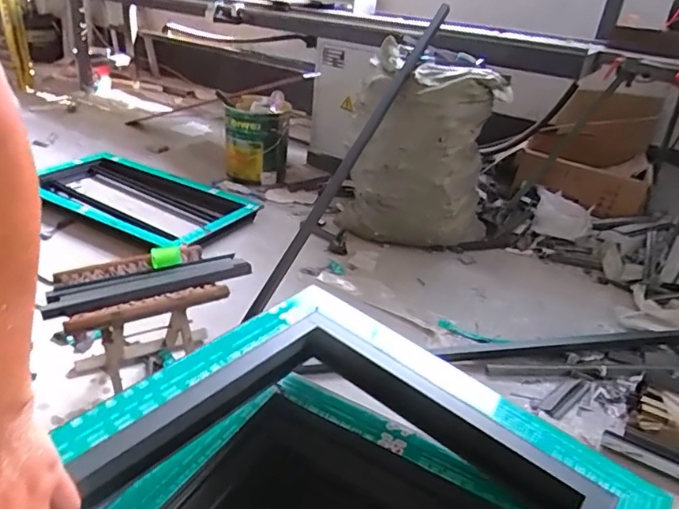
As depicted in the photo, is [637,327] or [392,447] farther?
[637,327]

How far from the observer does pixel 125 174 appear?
7.490 feet

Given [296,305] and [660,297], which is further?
[660,297]

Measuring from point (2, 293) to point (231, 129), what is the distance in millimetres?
2029

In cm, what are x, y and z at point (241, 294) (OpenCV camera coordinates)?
(-32.0, 13.2, 174.1)

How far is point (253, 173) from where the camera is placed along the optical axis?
2345 mm

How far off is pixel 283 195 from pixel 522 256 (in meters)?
0.999

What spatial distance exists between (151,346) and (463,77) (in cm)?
121.9

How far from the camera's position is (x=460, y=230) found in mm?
1869

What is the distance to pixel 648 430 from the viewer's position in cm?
123.1

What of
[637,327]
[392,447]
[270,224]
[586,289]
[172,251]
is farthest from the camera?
[270,224]

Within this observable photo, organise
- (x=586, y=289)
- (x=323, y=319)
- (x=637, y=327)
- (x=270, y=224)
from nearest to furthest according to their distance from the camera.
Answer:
(x=323, y=319)
(x=637, y=327)
(x=586, y=289)
(x=270, y=224)

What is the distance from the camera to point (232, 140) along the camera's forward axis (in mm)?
2250

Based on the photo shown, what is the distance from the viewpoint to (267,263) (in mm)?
1845

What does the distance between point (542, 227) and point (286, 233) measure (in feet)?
3.242

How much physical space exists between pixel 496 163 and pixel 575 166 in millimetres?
452

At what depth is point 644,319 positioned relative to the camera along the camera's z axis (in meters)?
1.647

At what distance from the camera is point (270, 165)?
8.338ft

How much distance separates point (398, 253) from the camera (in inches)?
75.49

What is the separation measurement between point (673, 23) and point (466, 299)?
51.58 inches

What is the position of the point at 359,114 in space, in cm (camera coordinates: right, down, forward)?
(6.8, -49.0, 187.4)

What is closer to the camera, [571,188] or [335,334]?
[335,334]

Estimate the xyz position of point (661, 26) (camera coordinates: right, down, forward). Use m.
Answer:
(1.208, -0.859, 2.070)
